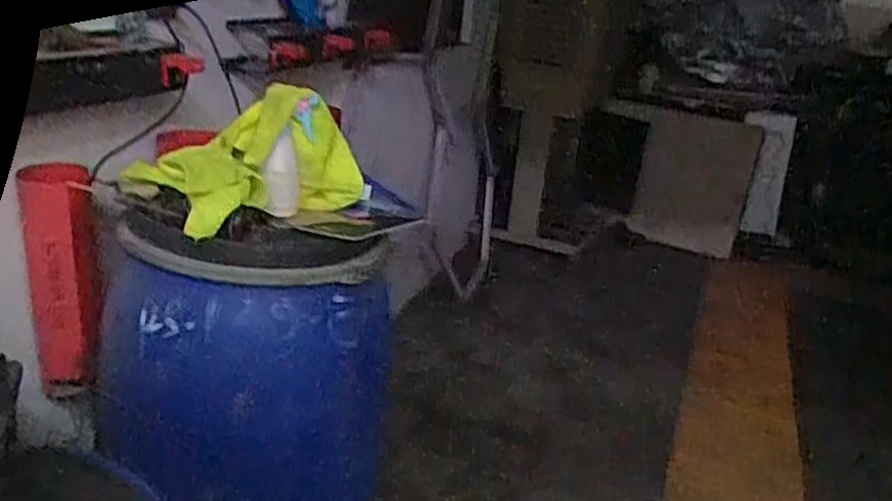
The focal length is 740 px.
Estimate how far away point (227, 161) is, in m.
1.105
